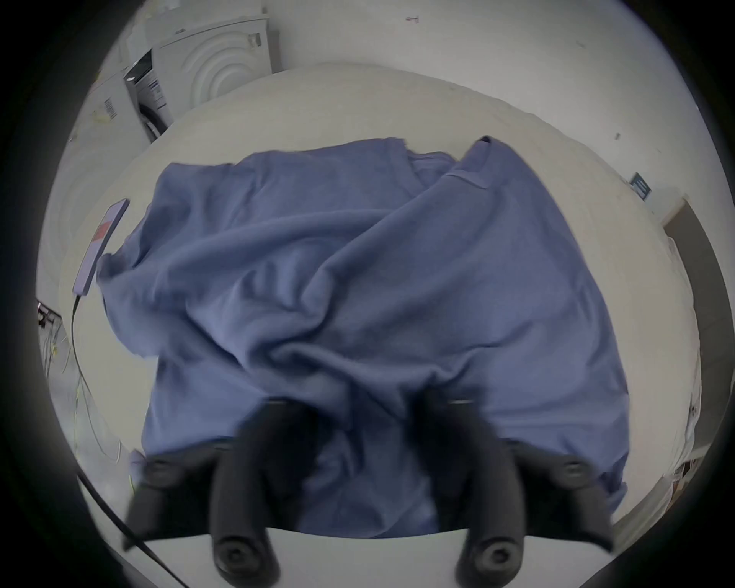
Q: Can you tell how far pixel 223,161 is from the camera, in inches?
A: I'd estimate 7.5 inches.
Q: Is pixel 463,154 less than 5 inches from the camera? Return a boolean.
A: False
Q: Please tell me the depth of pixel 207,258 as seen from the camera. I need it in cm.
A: The depth is 14.5 centimetres.
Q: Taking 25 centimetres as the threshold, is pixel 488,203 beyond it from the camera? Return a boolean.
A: False
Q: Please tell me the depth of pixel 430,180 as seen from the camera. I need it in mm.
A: 175 millimetres.
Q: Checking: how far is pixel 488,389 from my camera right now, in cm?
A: Its depth is about 13.0 centimetres.
